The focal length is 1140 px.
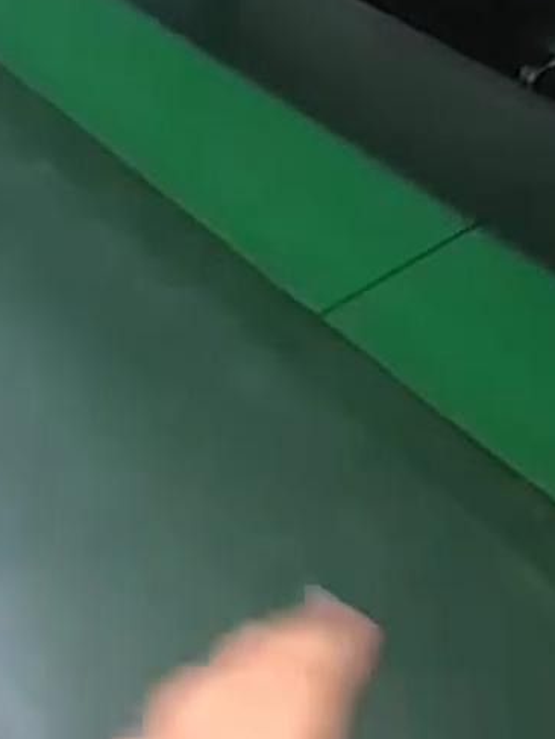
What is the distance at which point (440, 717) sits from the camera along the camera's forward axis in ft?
1.64

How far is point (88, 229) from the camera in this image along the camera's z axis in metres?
0.71

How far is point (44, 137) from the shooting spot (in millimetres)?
769

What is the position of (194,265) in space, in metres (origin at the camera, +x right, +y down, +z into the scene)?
(-0.049, -0.062, 0.676)

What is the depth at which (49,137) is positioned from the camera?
2.520ft

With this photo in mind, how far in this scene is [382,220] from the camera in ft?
2.42

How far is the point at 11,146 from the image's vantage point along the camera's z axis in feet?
2.52

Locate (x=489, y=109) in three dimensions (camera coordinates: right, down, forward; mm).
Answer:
(152, -187, 810)

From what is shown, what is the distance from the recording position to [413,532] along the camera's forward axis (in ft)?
1.81

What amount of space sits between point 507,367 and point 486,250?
0.238 ft

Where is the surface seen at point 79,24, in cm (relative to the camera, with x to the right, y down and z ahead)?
(-14.8, -25.8, 82.4)

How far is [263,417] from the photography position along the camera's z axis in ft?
2.00

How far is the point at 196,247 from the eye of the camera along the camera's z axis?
2.245 feet
